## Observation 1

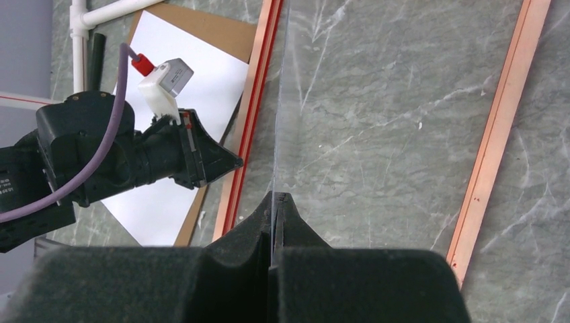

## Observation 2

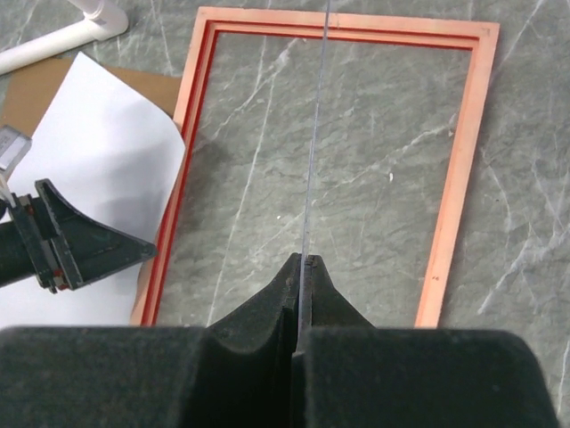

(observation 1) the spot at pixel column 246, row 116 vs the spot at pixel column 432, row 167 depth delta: 10.0 centimeters
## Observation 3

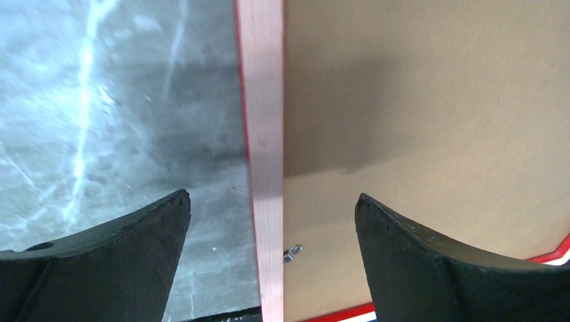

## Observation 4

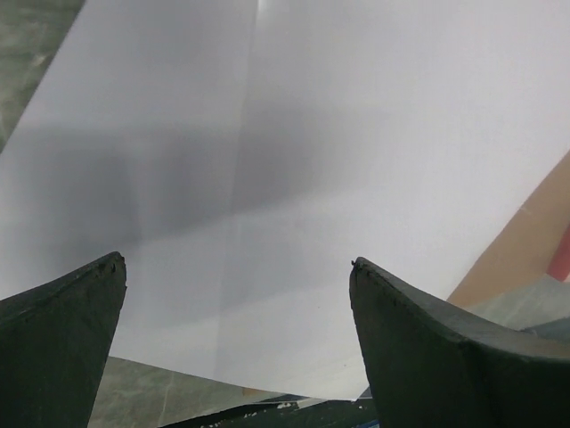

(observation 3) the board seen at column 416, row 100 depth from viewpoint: 15.2 centimeters
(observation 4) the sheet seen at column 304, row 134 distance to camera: 18.0 centimeters
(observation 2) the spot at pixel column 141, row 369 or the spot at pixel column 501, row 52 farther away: the spot at pixel column 501, row 52
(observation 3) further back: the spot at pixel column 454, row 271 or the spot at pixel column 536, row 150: the spot at pixel column 536, row 150
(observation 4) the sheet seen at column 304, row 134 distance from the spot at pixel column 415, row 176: 8.6 centimeters
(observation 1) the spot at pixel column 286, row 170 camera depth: 42.7 centimeters
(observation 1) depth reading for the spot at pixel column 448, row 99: 33.7 centimeters
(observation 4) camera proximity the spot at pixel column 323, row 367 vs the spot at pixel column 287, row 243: the spot at pixel column 287, row 243
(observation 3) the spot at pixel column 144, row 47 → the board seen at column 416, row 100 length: 13.2 centimeters
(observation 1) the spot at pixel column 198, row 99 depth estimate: 49.7 centimeters
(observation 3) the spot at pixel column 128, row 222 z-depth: 9.7 centimeters
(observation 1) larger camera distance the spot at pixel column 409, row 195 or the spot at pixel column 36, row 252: the spot at pixel column 36, row 252
